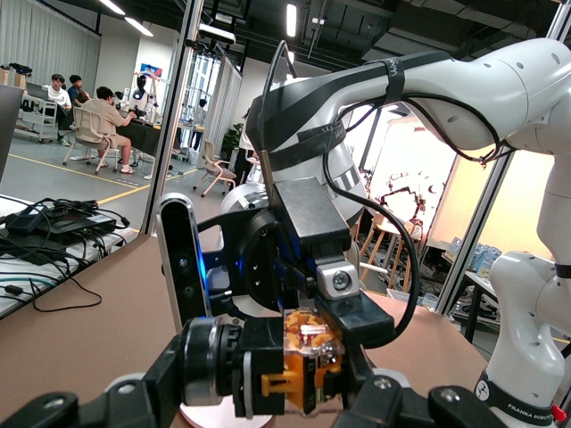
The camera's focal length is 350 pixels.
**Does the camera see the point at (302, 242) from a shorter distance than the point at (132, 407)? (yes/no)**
no

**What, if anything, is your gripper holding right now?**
I can't see any object clearly held in my gripper.

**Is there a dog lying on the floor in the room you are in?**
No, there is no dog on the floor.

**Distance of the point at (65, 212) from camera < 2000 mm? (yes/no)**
yes

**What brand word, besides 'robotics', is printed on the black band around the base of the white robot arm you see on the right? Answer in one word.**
Franka

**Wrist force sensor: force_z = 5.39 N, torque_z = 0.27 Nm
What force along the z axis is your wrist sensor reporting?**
My wrist sensor reports a z-axis force of 5.39 N.

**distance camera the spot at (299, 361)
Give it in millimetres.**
The spot at (299, 361) sits about 125 mm away.

